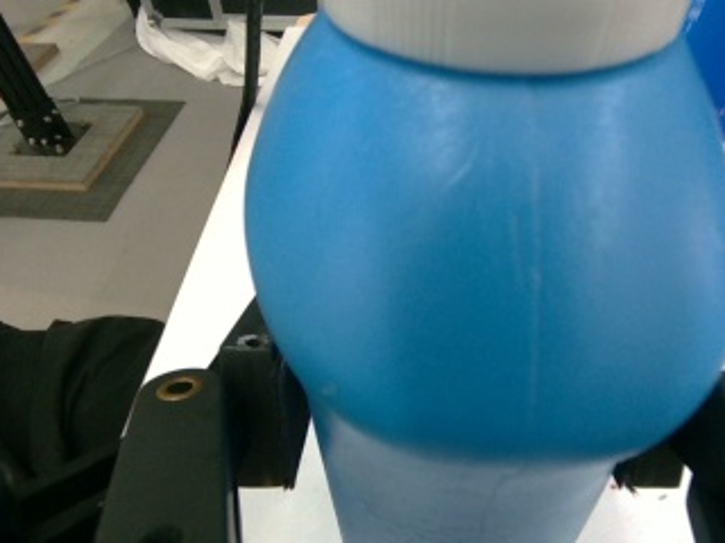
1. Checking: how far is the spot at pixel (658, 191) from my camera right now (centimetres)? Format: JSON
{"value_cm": 4}
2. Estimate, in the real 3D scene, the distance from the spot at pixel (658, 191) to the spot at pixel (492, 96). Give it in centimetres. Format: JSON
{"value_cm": 2}
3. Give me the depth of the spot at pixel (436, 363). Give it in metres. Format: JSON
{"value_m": 0.05}
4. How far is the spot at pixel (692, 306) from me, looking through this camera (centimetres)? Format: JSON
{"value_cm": 5}
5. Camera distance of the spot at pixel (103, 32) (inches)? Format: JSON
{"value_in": 85}
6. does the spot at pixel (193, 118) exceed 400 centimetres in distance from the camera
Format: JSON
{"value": false}
